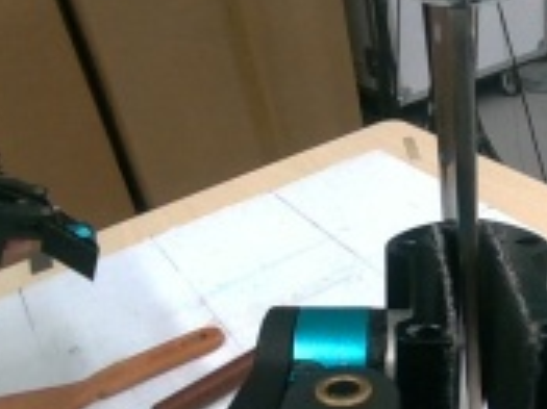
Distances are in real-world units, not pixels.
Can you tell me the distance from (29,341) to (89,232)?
0.605ft

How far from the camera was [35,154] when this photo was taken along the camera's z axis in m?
2.09

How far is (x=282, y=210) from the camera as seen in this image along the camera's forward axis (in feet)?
2.23

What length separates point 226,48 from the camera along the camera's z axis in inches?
83.24

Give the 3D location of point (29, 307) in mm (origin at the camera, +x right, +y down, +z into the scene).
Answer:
(-207, 91, 626)

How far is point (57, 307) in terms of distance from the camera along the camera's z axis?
615mm

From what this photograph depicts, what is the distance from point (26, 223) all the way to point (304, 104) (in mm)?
1899

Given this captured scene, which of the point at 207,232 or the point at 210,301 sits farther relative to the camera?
the point at 207,232

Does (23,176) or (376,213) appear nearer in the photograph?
(376,213)

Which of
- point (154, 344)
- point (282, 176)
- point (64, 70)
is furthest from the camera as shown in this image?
point (64, 70)

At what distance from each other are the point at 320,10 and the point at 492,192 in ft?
5.52

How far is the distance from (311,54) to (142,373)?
73.31 inches

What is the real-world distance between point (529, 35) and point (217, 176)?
144.8 cm

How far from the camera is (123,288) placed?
24.33 inches

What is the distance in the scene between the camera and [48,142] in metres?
2.10

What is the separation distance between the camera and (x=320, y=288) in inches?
21.42

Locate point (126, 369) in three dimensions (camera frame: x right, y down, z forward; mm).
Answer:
(-102, 118, 498)

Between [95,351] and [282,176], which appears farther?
[282,176]

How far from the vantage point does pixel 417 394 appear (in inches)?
3.04

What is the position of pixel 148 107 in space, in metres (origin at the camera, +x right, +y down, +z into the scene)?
(-0.346, -0.274, 2.068)

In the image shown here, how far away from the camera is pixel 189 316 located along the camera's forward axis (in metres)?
0.55

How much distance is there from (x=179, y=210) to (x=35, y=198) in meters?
0.32

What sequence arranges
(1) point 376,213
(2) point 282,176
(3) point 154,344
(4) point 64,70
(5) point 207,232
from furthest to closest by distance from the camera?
1. (4) point 64,70
2. (2) point 282,176
3. (5) point 207,232
4. (1) point 376,213
5. (3) point 154,344
